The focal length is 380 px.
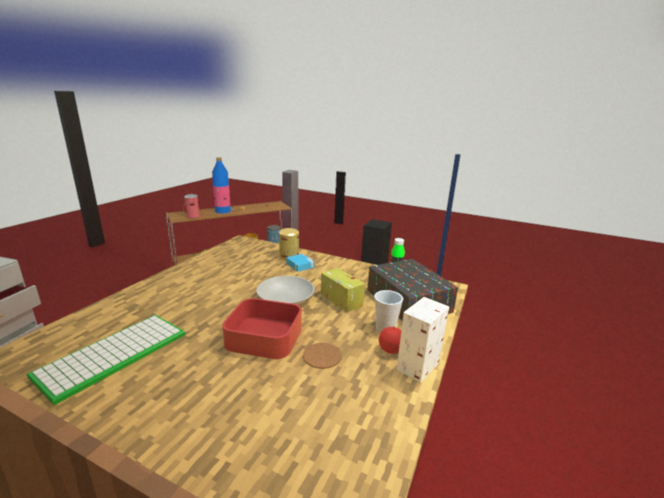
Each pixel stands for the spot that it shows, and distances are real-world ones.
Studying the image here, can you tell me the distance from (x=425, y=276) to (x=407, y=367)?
0.365 meters

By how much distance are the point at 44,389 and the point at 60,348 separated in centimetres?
16.8

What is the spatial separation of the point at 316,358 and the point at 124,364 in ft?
1.431

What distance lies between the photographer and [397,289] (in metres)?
1.078

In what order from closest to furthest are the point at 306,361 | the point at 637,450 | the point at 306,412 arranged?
the point at 306,412, the point at 306,361, the point at 637,450

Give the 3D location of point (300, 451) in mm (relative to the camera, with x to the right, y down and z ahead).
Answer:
(-57, 363, 672)

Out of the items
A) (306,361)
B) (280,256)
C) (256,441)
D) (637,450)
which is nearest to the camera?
(256,441)

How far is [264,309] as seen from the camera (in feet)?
3.439

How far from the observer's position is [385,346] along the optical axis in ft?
3.000

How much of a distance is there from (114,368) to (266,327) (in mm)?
358

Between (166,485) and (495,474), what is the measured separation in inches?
66.60

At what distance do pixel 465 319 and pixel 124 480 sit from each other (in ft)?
8.775

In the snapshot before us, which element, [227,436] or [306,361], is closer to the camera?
[227,436]

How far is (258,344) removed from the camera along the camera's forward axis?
897mm

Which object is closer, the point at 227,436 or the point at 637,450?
the point at 227,436

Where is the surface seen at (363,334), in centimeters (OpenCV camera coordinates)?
(8.3, 23.0, 100.9)

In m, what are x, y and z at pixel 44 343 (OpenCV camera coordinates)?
(-0.710, 0.233, 0.928)

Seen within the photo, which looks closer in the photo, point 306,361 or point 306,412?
point 306,412

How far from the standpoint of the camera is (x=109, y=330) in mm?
985

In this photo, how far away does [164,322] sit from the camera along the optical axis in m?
1.000

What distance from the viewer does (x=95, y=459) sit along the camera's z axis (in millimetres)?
385

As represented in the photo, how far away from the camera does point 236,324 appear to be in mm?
1004

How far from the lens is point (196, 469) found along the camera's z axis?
24.97 inches
